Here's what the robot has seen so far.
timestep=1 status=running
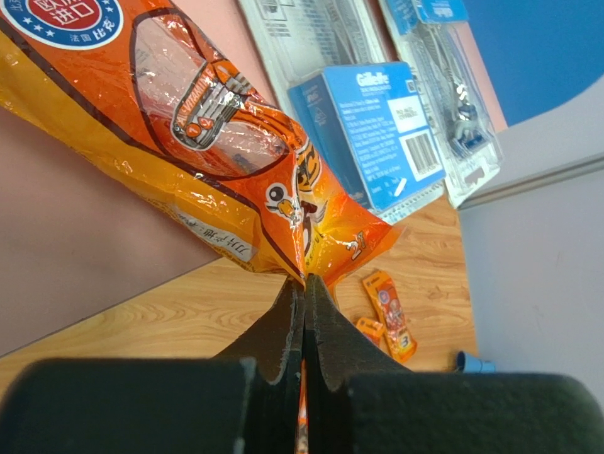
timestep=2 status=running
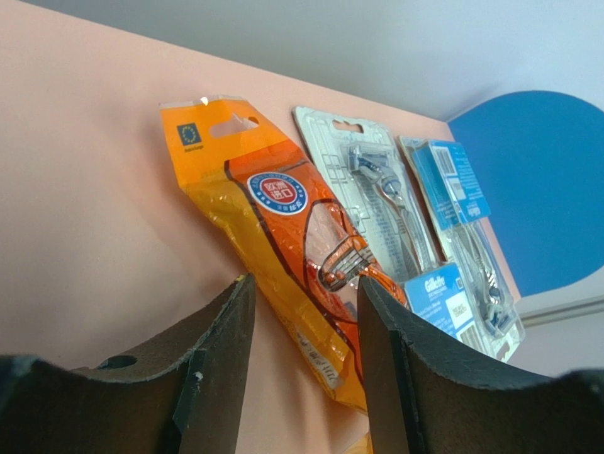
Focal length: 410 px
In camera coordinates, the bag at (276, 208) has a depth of 0.157m.
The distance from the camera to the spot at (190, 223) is 0.164m.
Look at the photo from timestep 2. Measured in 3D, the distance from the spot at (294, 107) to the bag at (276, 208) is 0.109m.
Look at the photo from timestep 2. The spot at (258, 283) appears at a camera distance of 0.162m.
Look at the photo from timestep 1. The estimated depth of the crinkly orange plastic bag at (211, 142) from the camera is 0.122m.
